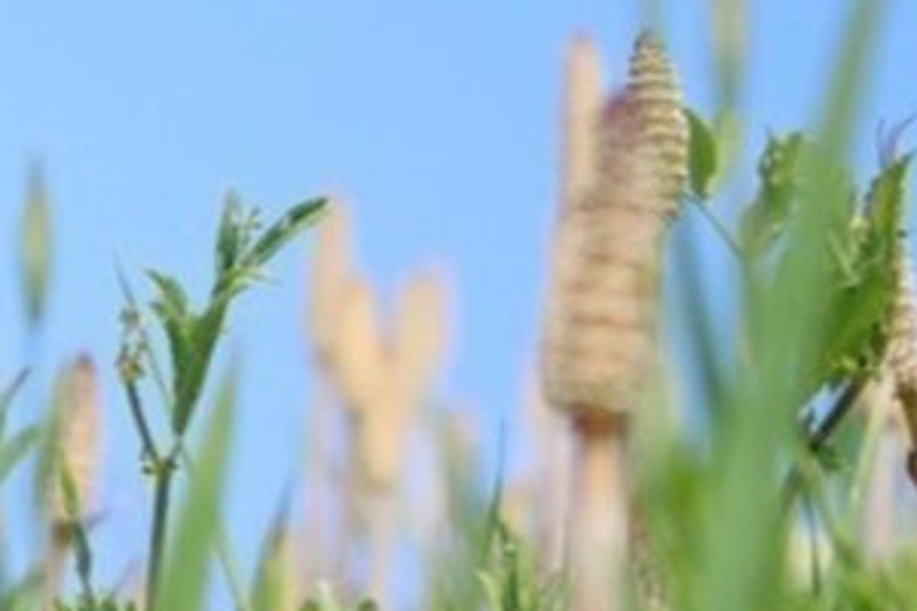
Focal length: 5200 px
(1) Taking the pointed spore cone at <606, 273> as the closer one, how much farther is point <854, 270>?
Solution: About 14.0 cm
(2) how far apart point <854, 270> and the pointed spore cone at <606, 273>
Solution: About 14.9 cm
